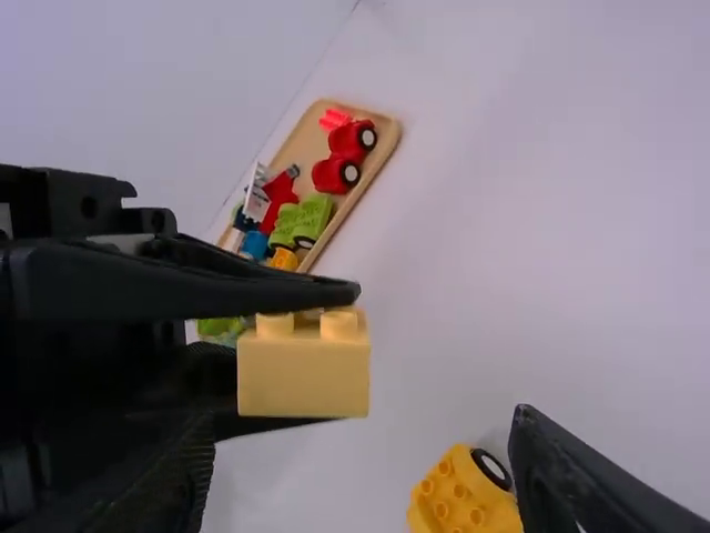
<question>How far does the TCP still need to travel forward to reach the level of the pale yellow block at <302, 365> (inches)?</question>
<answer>0.5 inches</answer>
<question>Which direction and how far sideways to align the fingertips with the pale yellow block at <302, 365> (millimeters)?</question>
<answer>Left: 14 millimeters</answer>
